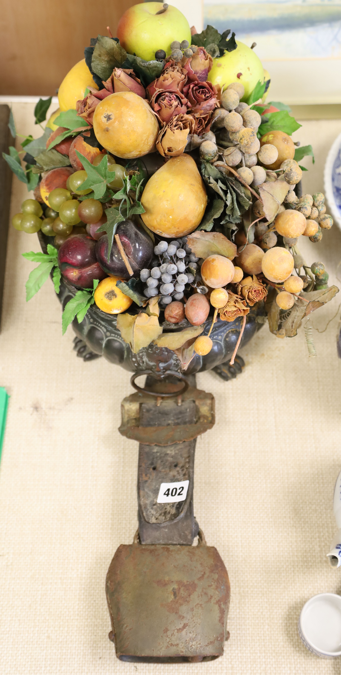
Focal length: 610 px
open gripper how much for the green apple at x=238, y=69?
A. 13cm
B. 7cm
B. 7cm
How broad is the yellow pear at x=174, y=198?
A. 6cm
B. 23cm
C. 15cm
D. 10cm
A. 6cm
The metal ring handle — how long is it?
A. 29cm
B. 12cm
C. 18cm
D. 7cm
D. 7cm
How far into the scene is the cluster of grapes at x=170, y=271, counting from the camera?
A. 62cm
B. 120cm
A. 62cm
If you measured the cluster of grapes at x=170, y=271 with a tape, what would you get along its longest side?
A. 7cm
B. 3cm
C. 15cm
A. 7cm
Judging by the image, how wide do you think the dark fig at x=131, y=248 is?
A. 11cm
B. 6cm
B. 6cm
